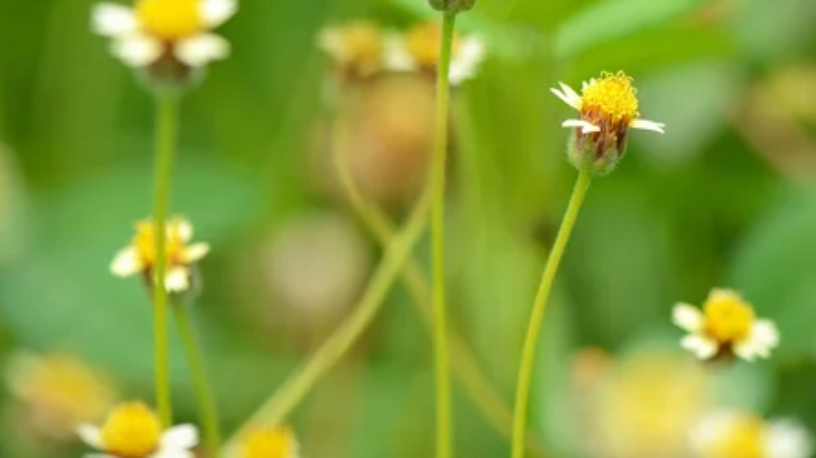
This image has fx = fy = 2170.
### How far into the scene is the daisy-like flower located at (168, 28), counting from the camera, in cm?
20.0 cm

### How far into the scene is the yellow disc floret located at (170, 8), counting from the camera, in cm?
20.0 cm

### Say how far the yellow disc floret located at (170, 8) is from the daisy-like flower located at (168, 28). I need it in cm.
0.2 cm

